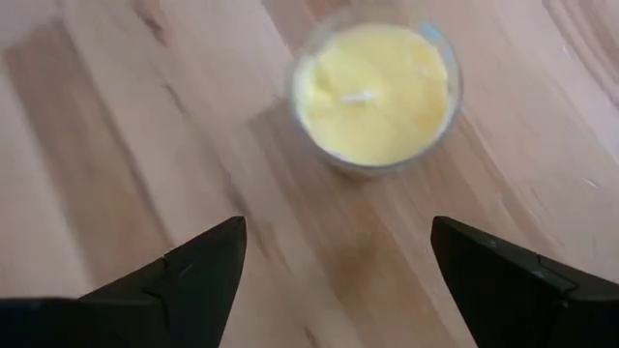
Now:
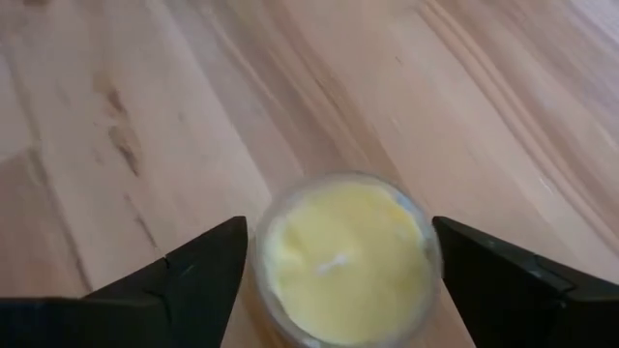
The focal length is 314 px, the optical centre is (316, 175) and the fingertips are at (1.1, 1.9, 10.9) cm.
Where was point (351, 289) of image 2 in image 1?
[375, 122]
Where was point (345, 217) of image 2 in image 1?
[372, 59]
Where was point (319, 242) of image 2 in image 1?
[346, 81]
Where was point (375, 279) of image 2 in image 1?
[397, 114]
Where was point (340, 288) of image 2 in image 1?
[365, 121]
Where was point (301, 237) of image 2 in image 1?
[329, 76]
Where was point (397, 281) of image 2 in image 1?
[418, 115]
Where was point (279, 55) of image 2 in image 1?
out of view
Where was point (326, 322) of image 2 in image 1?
[351, 148]
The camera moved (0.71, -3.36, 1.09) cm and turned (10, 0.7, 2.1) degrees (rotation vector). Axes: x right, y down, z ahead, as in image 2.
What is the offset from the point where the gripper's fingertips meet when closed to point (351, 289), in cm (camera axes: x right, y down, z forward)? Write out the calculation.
Match in image 1: (375, 122)
Lens distortion: small
Corrected for the turn = (375, 122) rotated by (-10, -0.7, -2.1) degrees = (369, 175)
Shift in y = 175 - 289 = -114 px
Pixels from centre = 175 - 175 = 0 px
Depth = (focal length * move down - pixels from centre * move ahead) / shift = (314 * (-3.36) - 0 * 1.09) / (-114) = (-1055.04 - 0) / (-114) = -1055.04 / (-114) = 9.3 cm
Right of the camera = (x - centre x) * depth / focal length = (351 - 316) * 9.3 / 314 = 1.0 cm
Down from the camera = (y - centre y) * depth / focal length = (289 - 175) * 9.3 / 314 = 3.4 cm
Offset = (right, down, depth) - fingertips = (1.0, 3.4, 9.3) - (1.1, 1.9, 10.9) = (-0.1, 1.5, -1.6) cm
If I closed now, would that point be between the fingertips? yes
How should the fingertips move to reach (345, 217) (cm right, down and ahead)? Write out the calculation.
Match in image 1: (372, 59)
Lens distortion: small
Corrected for the turn = (372, 59) rotated by (-10, -0.7, -2.1) degrees = (362, 116)
Shift in y = 116 - 217 = -101 px
Pixels from centre = 116 - 175 = -59 px
Depth = (focal length * move down - pixels from centre * move ahead) / shift = (314 * (-3.36) - (-59) * 1.09) / (-101) = (-1055.04 - (-64.31)) / (-101) = -990.73 / (-101) = 9.8 cm
Right of the camera = (x - centre x) * depth / focal length = (345 - 316) * 9.8 / 314 = 0.9 cm
Down from the camera = (y - centre y) * depth / focal length = (217 - 175) * 9.8 / 314 = 1.3 cm
Offset = (right, down, depth) - fingertips = (0.9, 1.3, 9.8) - (1.1, 1.9, 10.9) = (-0.2, -0.6, -1.1) cm
If I closed now, would that point be between the fingertips? yes
